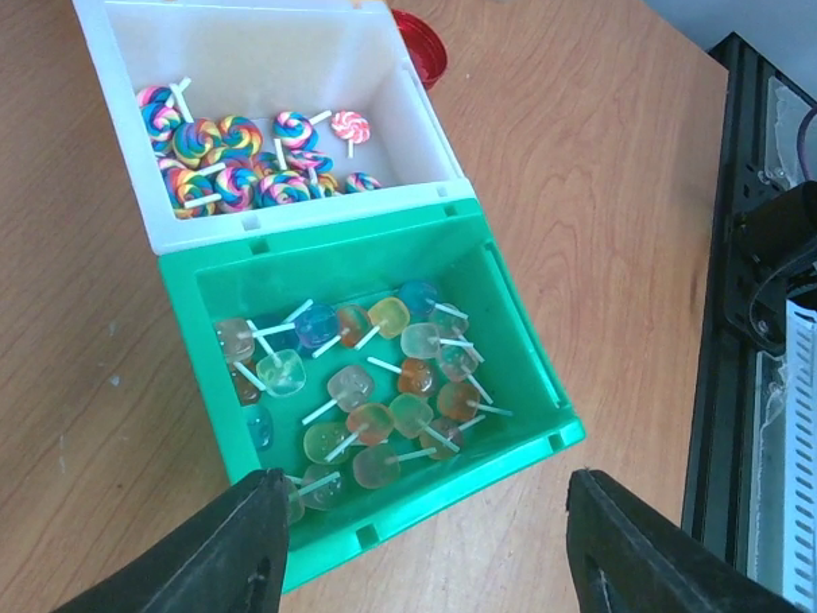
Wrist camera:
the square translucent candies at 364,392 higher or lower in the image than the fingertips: higher
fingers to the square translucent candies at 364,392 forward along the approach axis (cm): 15.5
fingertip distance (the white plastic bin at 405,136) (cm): 26.4
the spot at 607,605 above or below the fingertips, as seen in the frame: below
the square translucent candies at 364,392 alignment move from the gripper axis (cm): 3.3 to the left and 7.8 down
